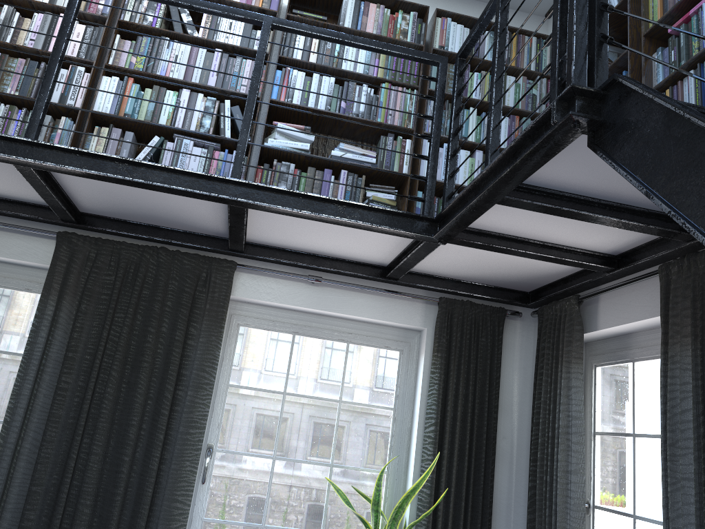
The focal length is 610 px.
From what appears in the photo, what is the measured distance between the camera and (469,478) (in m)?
3.23

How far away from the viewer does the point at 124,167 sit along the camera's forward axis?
2.51 meters

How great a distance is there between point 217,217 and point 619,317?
77.9 inches

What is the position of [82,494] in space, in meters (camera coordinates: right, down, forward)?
(-1.26, 1.19, 2.85)

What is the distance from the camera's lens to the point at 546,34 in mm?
4267

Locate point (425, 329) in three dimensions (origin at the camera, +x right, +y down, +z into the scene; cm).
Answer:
(42, 52, 356)

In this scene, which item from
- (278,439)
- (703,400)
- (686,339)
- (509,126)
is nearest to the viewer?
(703,400)

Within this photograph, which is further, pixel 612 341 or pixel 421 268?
pixel 421 268

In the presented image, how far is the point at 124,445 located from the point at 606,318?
7.87 feet

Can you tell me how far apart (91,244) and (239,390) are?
3.64 feet

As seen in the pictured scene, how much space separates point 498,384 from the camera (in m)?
3.42

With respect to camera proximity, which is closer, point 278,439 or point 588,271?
point 588,271

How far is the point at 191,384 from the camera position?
3.08m

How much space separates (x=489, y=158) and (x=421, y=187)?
140 cm

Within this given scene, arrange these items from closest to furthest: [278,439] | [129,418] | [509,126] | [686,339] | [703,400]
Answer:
[703,400]
[686,339]
[129,418]
[278,439]
[509,126]

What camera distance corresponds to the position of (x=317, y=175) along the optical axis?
11.1 feet

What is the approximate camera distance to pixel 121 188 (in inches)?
111

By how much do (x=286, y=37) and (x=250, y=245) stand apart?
1.24 meters

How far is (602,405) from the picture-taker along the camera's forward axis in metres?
3.08

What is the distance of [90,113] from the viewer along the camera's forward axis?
3202 mm

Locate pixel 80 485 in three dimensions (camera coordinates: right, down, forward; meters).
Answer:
(-1.29, 1.17, 2.91)

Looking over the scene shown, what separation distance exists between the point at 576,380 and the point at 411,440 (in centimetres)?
100
